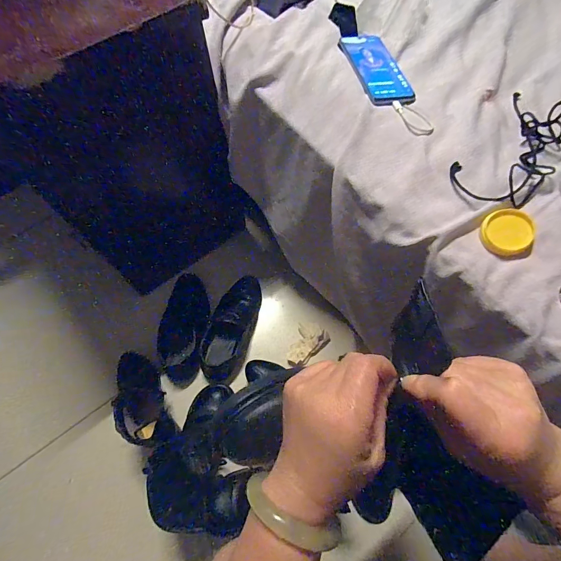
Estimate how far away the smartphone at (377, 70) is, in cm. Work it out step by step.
Edges: (359, 36), (403, 104)
Physical size across the view ~ 12.8 cm
Size in pixels = sqrt((403 - 359)**2 + (104 - 36)**2) = 81 px
Focal length ~ 330 px
Distance = focal length * physical size / size in pixels = 330 * 12.8 / 81 = 52.1 cm
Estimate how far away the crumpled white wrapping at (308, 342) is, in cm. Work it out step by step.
Edges: (314, 324), (296, 366)
Physical size across the view ~ 11.4 cm
Size in pixels = sqrt((314 - 296)**2 + (366 - 324)**2) = 46 px
Distance = focal length * physical size / size in pixels = 330 * 11.4 / 46 = 81.8 cm
